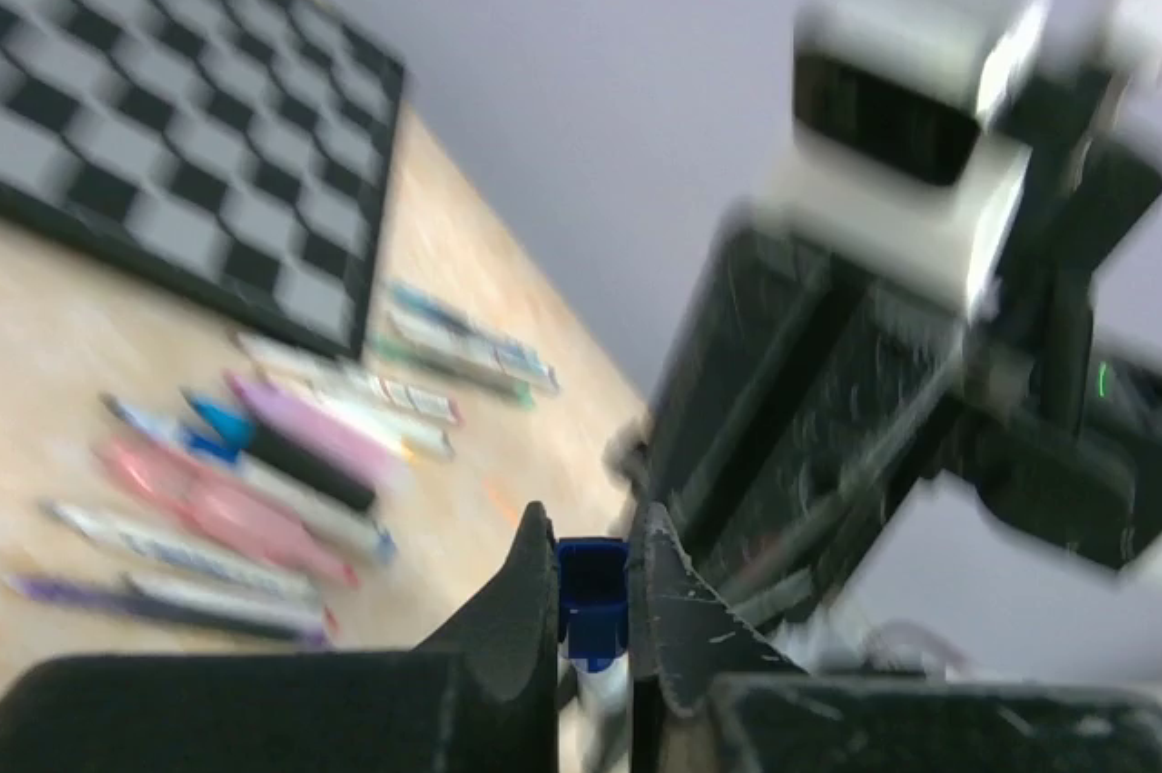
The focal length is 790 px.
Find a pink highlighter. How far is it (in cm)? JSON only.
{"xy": [218, 508], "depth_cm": 33.5}
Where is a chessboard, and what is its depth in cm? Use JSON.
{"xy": [158, 118], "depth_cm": 40.7}
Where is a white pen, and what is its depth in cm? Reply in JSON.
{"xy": [117, 532], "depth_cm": 30.5}
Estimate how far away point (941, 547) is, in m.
0.674
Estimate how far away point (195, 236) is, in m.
0.386
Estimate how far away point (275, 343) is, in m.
0.405
